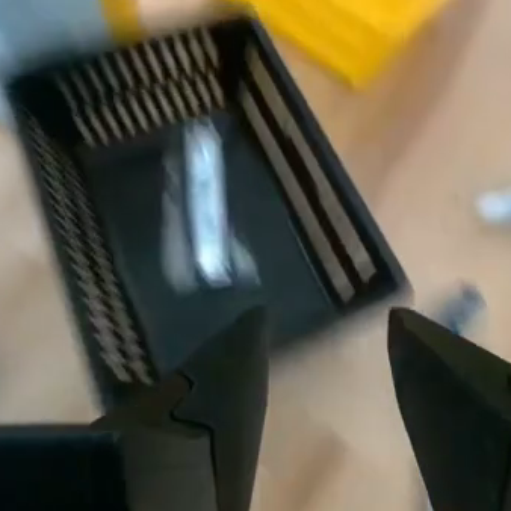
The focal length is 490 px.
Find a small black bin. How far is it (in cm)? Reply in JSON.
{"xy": [106, 105], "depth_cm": 23.1}
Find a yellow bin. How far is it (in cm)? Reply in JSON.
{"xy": [348, 14], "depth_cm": 23.4}
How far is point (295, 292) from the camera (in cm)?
22.6
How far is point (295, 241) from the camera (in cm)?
23.5
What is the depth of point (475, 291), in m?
0.24
